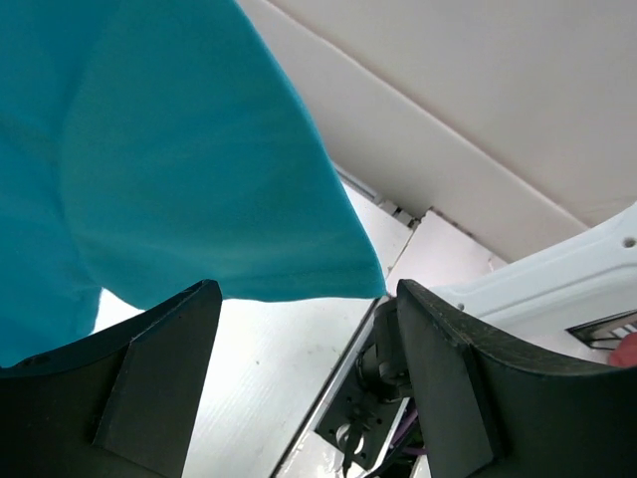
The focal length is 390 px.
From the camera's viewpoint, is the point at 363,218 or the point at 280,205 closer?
the point at 280,205

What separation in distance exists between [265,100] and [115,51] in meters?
0.05

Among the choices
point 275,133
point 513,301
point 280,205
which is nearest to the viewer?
point 275,133

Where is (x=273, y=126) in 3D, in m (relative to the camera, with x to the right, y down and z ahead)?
(-0.016, -0.039, 0.130)

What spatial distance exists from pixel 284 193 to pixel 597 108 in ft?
1.53

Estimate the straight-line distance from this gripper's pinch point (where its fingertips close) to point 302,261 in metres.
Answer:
0.03

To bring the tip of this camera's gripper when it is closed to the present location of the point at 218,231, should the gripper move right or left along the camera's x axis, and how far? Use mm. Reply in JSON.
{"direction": "left", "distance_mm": 37}

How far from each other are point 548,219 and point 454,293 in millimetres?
325

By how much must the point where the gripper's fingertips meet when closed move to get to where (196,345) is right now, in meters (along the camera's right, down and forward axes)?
(-0.033, 0.015, -0.028)

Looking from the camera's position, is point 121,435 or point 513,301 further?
point 513,301

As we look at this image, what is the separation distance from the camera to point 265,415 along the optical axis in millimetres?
396

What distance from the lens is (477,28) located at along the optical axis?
45.2cm

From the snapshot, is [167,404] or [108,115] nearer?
[167,404]

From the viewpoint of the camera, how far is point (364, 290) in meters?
0.17

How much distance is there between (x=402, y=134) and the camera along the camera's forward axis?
1.907ft

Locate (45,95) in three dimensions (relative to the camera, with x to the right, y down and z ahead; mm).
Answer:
(-92, -50, 128)

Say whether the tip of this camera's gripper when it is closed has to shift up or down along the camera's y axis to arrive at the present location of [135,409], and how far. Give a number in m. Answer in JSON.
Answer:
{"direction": "down", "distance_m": 0.019}

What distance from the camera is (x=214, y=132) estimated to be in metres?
0.14

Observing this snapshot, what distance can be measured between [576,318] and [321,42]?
47.7 cm

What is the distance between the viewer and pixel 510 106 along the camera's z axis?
0.49 m

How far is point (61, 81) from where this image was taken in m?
0.12

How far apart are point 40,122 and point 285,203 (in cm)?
9.0

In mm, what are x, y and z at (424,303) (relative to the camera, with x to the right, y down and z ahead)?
(30, 17, 114)

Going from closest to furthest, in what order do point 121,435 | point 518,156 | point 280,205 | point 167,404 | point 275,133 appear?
point 121,435, point 167,404, point 275,133, point 280,205, point 518,156

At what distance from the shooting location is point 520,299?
278 millimetres

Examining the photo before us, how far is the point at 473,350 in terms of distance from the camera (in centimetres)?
7.9

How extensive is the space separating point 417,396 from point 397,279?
0.43 meters
